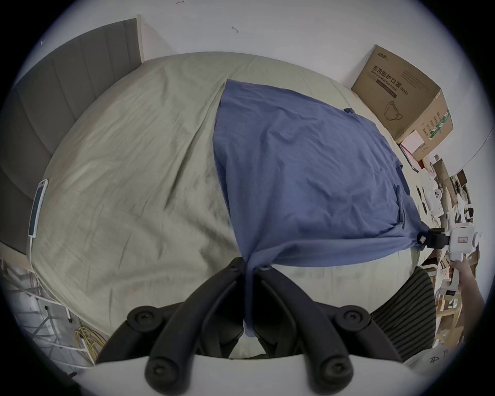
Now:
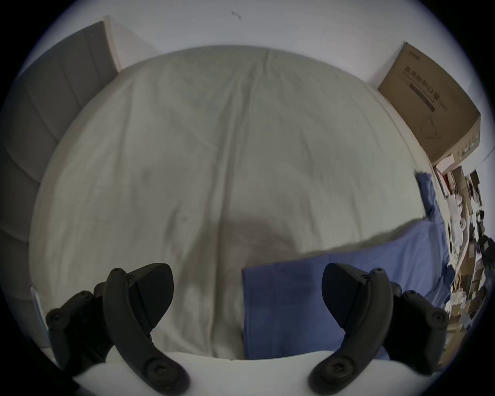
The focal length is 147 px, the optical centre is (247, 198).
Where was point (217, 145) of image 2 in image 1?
[214, 90]
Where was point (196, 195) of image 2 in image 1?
[203, 99]
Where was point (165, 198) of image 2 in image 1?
[190, 100]
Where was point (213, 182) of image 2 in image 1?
[211, 97]
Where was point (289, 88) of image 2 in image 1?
[258, 76]
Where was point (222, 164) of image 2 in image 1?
[216, 94]
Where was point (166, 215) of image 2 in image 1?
[189, 103]
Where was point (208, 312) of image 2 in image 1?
[199, 125]
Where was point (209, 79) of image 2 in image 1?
[214, 70]
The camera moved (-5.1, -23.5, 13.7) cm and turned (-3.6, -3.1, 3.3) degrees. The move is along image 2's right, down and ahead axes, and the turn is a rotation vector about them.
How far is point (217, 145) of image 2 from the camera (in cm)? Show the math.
Match in image 1: (214, 90)
Lens distortion: too large to triangulate
Estimated depth: about 15.7 cm
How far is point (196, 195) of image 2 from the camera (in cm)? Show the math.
Match in image 1: (203, 99)
Lens distortion: too large to triangulate
Estimated depth: about 13.2 cm
